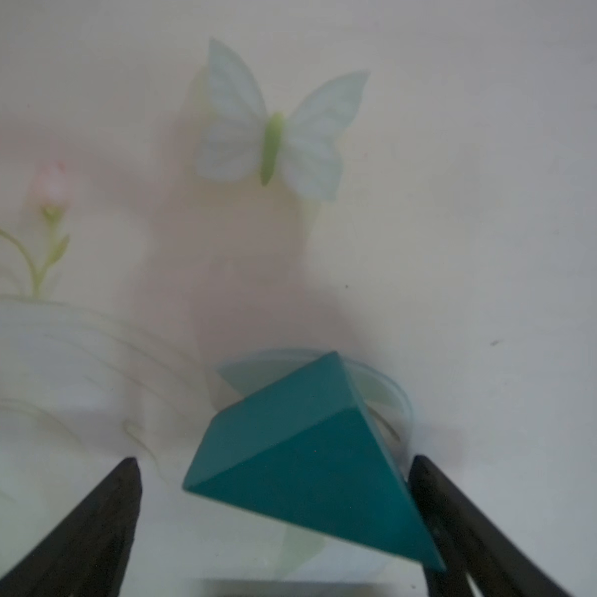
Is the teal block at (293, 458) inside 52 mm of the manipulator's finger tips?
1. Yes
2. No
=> 1.
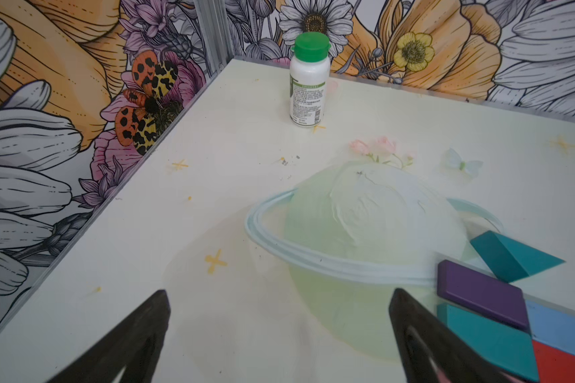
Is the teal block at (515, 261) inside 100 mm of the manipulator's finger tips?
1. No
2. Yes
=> 1.
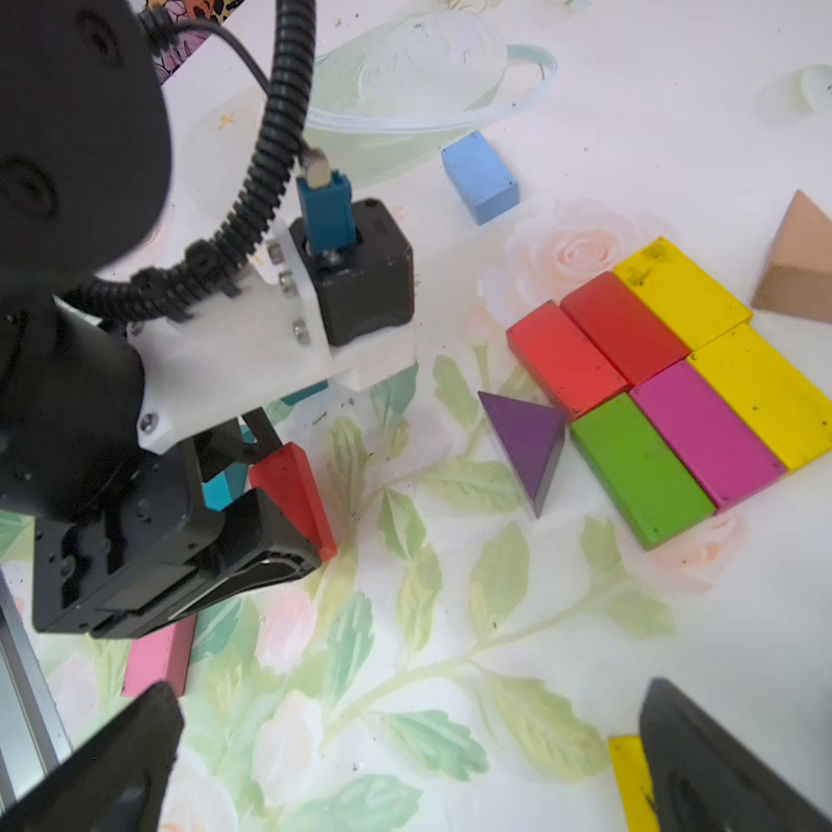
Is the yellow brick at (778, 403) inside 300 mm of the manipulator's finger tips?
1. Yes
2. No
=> 1.
